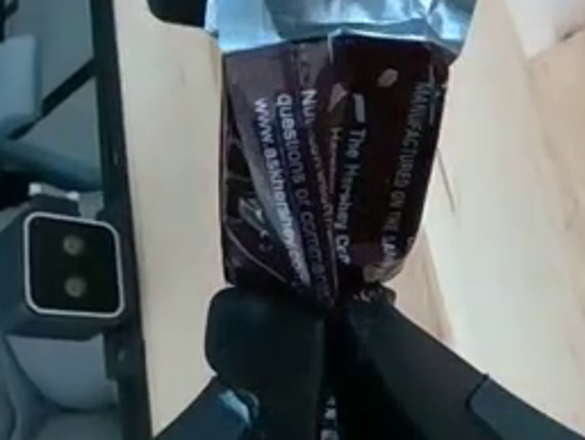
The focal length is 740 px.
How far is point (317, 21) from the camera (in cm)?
8.5
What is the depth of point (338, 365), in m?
0.09
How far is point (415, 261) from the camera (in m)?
0.23
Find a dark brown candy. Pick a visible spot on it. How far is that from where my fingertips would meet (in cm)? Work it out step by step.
Where the fingertips would meet: pixel (339, 323), depth ≈ 10.9 cm
Dark brown candy: pixel (331, 99), depth ≈ 8.7 cm
Forward = object depth - fingertip depth = 8.7 - 10.9 = -2.2 cm
Right of the fingertips ≈ -0.3 cm
Down from the fingertips ≈ -3.0 cm
Total distance = √(forward² + right² + down²) = √((-2.2)² + (-0.3)² + (-3.0)²) = 3.7 cm
